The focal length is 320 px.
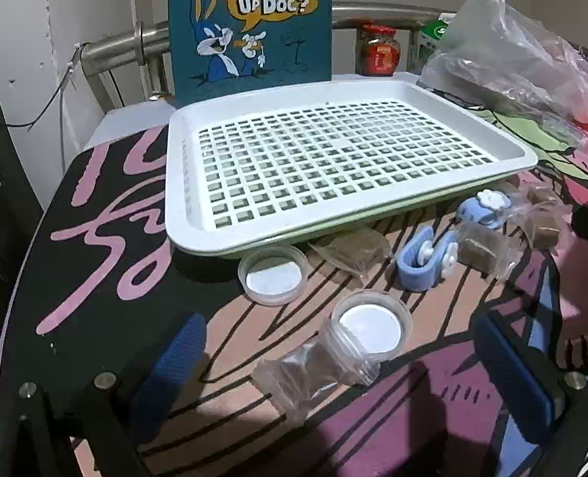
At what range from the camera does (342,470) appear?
0.366 feet

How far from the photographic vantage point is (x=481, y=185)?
0.709 ft

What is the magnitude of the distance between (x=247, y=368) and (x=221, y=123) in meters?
0.29

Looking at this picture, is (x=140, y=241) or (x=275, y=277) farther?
(x=140, y=241)

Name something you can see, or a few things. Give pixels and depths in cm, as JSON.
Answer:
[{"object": "white slotted tray", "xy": [186, 199], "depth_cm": 21.0}]

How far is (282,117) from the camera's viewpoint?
364 mm

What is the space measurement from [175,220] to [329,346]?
0.12 m

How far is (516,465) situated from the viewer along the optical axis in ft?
0.31

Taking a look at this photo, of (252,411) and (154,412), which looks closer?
(154,412)

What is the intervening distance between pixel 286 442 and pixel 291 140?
0.27 meters

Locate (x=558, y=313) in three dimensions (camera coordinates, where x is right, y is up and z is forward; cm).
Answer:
(16.6, -5.2, 15.1)

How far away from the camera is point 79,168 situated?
13.16 inches

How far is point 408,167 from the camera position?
0.882 feet

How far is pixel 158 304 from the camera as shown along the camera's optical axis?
0.19 m

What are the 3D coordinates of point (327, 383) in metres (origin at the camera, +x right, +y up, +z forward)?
(0.013, -0.064, 0.131)

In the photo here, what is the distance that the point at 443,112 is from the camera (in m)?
0.34

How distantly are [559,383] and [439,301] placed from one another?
122 mm
